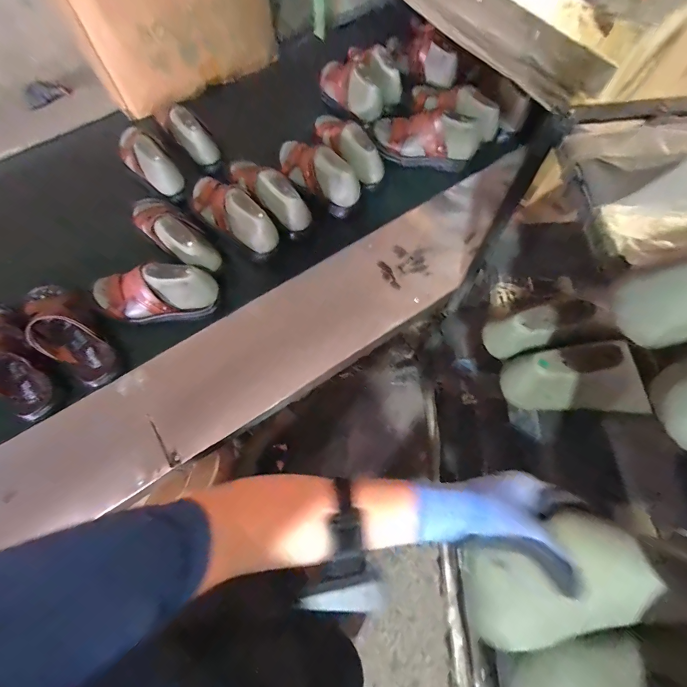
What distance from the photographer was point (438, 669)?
1.01 meters

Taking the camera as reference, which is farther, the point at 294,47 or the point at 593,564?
the point at 294,47

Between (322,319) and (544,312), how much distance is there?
60.9cm

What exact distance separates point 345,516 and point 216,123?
3.978ft

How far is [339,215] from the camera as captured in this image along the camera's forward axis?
0.80 meters

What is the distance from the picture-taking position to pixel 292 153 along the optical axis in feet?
2.72

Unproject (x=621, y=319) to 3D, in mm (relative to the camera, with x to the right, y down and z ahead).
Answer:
(211, -18, 254)

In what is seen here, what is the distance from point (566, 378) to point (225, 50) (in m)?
1.17

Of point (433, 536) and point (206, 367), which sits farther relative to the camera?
point (206, 367)

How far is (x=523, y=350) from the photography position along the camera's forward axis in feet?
1.49

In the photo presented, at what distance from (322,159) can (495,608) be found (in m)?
0.83

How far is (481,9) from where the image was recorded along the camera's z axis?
0.66 metres

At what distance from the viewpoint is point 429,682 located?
3.309 feet

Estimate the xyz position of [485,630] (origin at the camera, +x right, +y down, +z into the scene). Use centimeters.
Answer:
(12.4, 25.0, 29.2)

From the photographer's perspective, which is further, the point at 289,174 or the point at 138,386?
the point at 289,174

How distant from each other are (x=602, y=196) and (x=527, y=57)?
508 mm

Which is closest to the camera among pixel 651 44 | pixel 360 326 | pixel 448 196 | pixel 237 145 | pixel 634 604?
pixel 634 604

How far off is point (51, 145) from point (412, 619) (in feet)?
5.90

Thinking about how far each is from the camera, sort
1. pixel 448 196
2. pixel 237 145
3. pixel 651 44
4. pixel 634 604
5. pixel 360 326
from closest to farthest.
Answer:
pixel 634 604, pixel 651 44, pixel 448 196, pixel 360 326, pixel 237 145

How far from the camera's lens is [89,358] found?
67.2 centimetres

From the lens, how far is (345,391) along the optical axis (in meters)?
1.30

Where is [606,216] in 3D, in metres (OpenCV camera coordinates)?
(0.246, -0.119, 0.314)

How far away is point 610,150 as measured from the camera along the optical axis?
34.9cm
